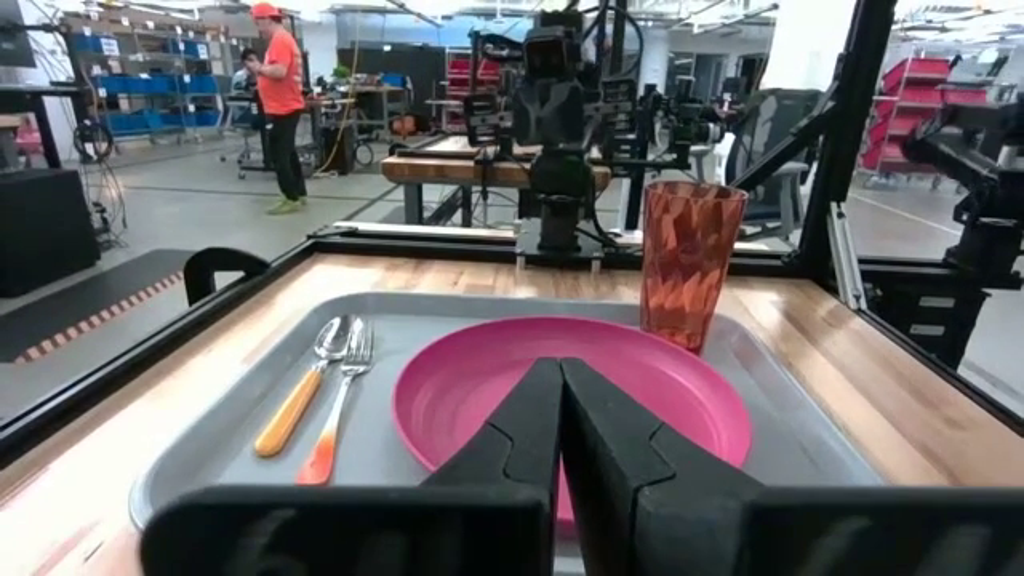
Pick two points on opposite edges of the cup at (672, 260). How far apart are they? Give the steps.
True size ~ 7.5 cm
Opposite edges: (643, 254), (726, 273)
Size in the image = sqrt((726 - 643)**2 + (273 - 254)**2) = 85 px
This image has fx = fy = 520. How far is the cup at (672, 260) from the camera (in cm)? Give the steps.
Distance = focal length * true size / size in the image = 520 * 7.5 / 85 = 45.9 cm
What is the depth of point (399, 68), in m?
5.145
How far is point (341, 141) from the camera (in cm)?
527.1
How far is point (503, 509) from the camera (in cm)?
3.5
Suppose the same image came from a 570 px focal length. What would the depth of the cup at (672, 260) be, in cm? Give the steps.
Distance = focal length * true size / size in the image = 570 * 7.5 / 85 = 50.3 cm
